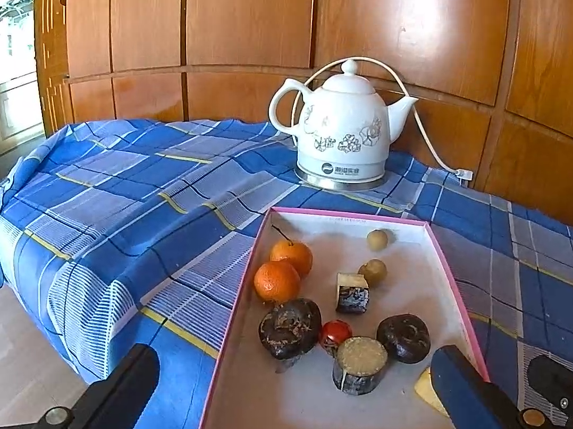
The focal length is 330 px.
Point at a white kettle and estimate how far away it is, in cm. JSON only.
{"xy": [342, 130], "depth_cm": 44.2}
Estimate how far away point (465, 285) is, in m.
0.319
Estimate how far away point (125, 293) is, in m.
0.261
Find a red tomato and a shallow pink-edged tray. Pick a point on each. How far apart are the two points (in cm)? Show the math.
Red tomato: at (335, 334), depth ≈ 23.1 cm
Shallow pink-edged tray: at (238, 332), depth ≈ 24.5 cm
Gap across the image ≈ 7.3 cm
Depth gap = 24.5 - 23.1 = 1.4 cm
Total distance = √(gap across the image² + depth gap²) = √(7.3² + 1.4²) = 7.4 cm
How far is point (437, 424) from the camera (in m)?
0.191
